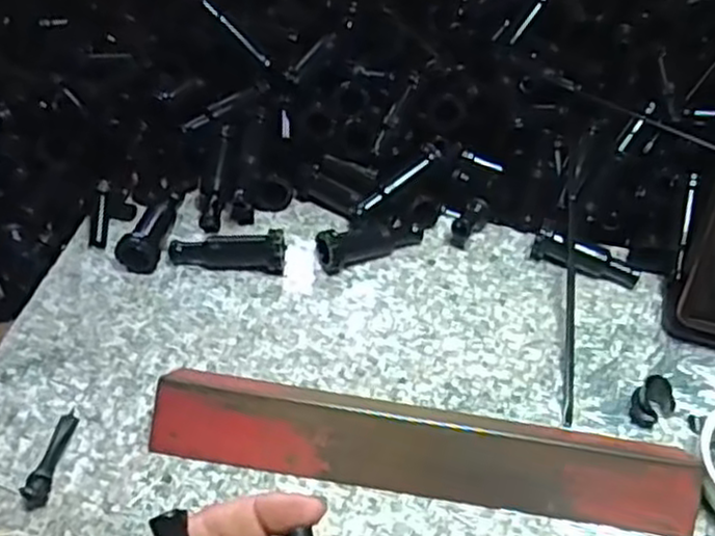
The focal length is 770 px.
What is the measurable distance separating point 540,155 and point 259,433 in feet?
0.853

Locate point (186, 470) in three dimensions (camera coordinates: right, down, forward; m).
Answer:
(-0.081, 0.096, 0.372)

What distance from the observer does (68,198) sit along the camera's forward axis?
48.0 cm

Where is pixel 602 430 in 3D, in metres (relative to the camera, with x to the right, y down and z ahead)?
(0.128, 0.085, 0.399)

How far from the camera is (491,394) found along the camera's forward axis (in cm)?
41.2

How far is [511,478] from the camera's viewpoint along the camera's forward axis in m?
0.365

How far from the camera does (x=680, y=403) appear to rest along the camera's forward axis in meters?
0.417

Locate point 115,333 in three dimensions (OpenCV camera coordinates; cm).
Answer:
(-13.1, 3.6, 42.7)

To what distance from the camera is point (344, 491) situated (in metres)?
0.367

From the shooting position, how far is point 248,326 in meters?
0.436

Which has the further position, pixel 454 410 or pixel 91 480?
pixel 454 410

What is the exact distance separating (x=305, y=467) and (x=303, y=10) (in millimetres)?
341

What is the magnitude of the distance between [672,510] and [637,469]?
1.00 inches

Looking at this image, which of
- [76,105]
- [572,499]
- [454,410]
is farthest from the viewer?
[76,105]

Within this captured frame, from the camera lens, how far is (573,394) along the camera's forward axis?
413 millimetres

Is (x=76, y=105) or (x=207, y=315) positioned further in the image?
(x=76, y=105)

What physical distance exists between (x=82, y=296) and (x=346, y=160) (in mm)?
178

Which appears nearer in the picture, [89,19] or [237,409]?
[237,409]

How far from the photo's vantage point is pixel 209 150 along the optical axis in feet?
1.624

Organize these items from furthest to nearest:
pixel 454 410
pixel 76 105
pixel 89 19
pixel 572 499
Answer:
pixel 89 19 > pixel 76 105 > pixel 454 410 > pixel 572 499

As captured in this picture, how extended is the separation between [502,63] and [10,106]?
323 millimetres

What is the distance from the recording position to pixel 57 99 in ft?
1.592

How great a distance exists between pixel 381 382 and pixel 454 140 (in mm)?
178
